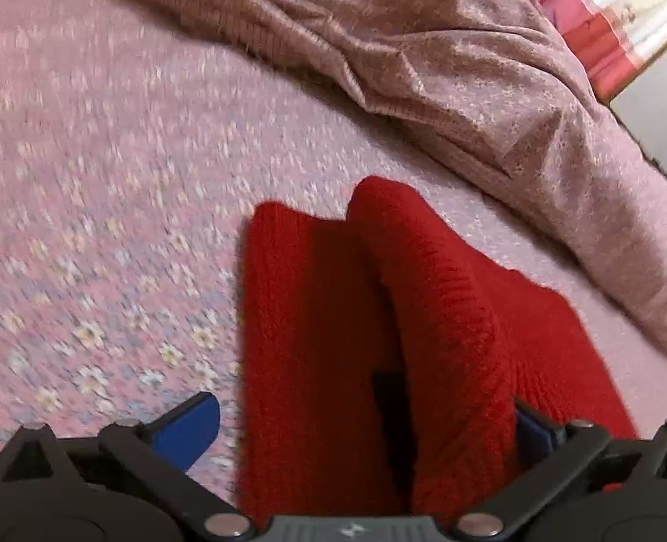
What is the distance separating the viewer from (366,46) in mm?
354

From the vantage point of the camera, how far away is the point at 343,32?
1.139 ft

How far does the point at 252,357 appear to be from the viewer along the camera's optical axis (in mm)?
181

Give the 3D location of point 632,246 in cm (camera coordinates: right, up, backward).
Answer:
(40.5, 4.1, -48.2)

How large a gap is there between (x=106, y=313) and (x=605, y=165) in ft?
1.697

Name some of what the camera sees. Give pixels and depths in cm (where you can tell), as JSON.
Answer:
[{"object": "rumpled quilt", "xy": [471, 64], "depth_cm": 37.9}, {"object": "red knit", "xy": [413, 305]}]

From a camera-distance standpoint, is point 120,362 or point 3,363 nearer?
point 3,363

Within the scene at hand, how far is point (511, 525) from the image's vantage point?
0.056m

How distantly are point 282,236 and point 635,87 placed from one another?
2.964m

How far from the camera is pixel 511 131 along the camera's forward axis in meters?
0.390

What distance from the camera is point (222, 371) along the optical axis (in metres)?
0.171

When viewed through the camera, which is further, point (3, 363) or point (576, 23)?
point (576, 23)

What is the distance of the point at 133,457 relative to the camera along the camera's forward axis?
0.249ft

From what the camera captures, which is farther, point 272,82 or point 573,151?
point 573,151

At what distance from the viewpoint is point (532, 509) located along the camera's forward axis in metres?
0.059

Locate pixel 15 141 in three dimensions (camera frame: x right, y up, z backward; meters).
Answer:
(-0.164, 0.069, -0.169)

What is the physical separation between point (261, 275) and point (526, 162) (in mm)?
346

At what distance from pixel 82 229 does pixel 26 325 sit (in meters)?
0.056
